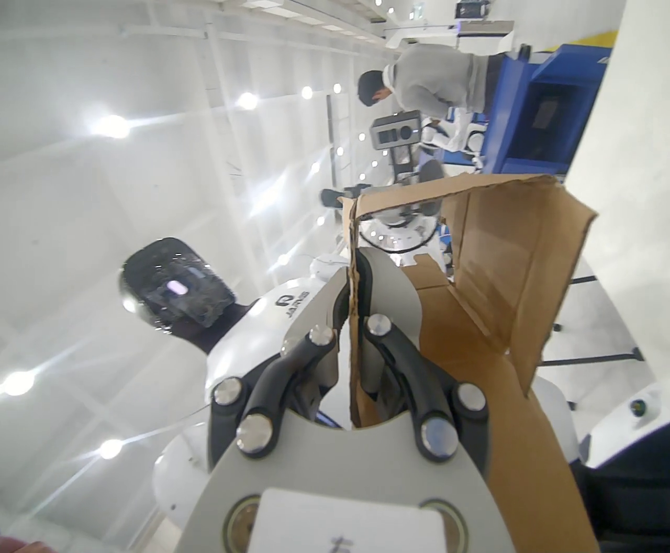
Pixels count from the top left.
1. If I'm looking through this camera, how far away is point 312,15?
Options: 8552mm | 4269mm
4269mm
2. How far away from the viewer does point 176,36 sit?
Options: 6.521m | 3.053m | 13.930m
3.053m
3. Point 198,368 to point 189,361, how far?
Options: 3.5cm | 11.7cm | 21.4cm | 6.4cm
21.4cm
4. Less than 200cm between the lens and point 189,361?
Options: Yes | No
No
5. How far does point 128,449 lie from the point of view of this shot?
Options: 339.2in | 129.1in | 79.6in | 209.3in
129.1in
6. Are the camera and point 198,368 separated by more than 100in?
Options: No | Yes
Yes
